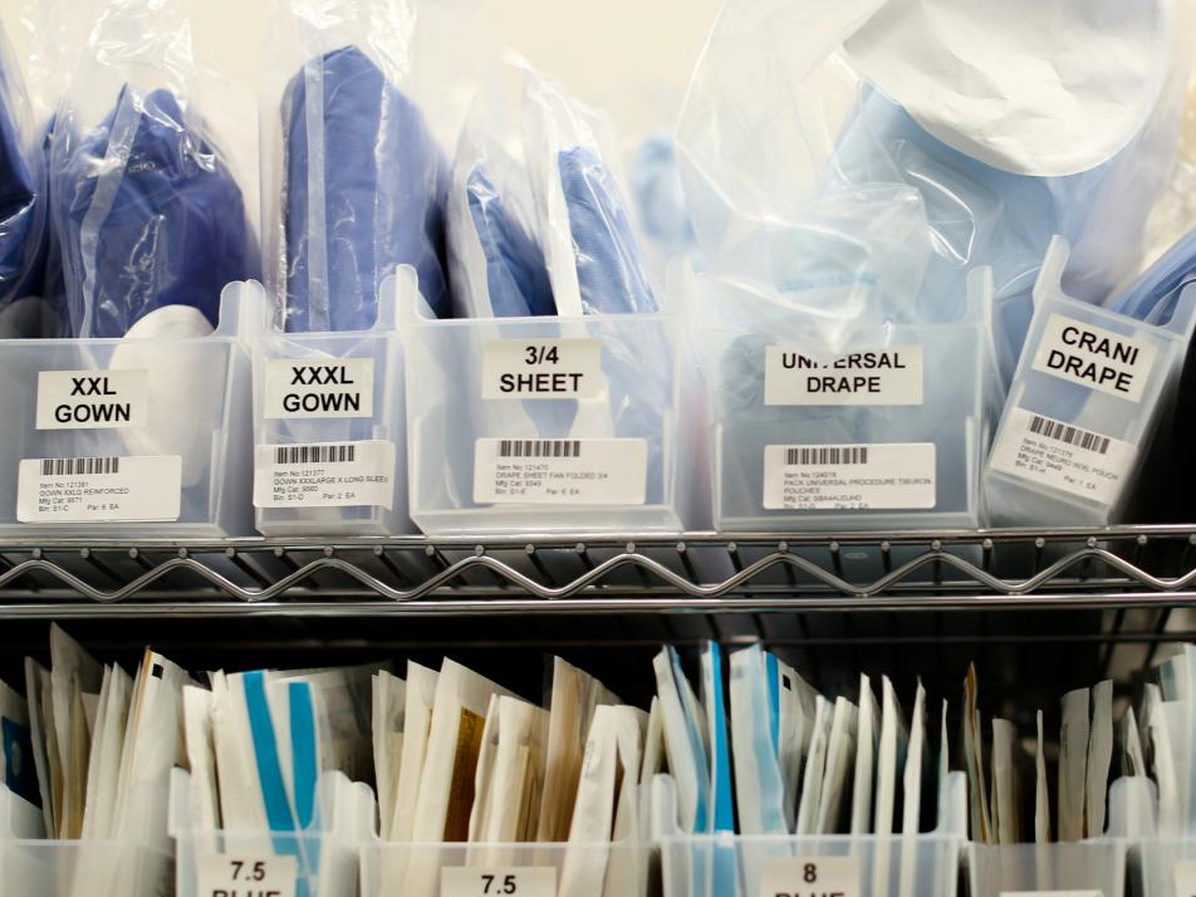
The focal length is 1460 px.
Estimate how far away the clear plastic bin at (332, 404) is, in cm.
92.3
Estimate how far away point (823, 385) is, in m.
0.912
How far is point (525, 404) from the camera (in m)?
0.922
